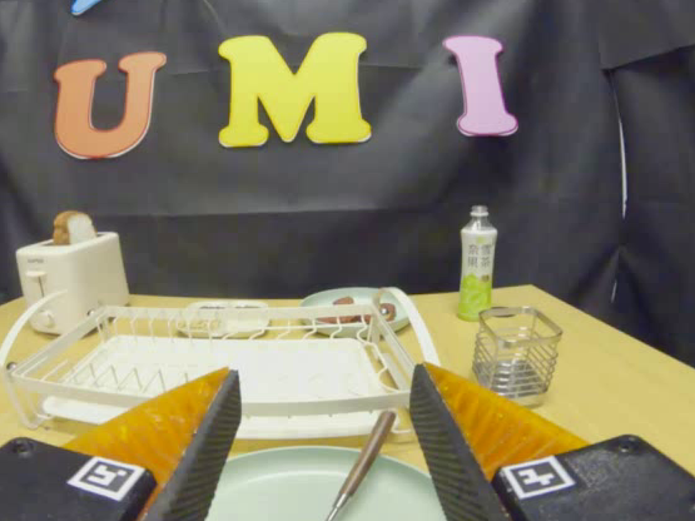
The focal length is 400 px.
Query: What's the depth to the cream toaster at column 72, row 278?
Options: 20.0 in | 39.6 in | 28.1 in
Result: 20.0 in
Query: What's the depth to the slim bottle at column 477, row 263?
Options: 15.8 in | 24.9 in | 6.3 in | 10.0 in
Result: 24.9 in
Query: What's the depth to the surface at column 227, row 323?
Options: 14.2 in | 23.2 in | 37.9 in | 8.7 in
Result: 23.2 in
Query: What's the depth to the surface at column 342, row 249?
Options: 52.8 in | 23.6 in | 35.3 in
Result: 35.3 in
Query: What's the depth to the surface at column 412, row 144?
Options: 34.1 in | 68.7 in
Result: 34.1 in
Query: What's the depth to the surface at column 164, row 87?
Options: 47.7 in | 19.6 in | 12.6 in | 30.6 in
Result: 30.6 in
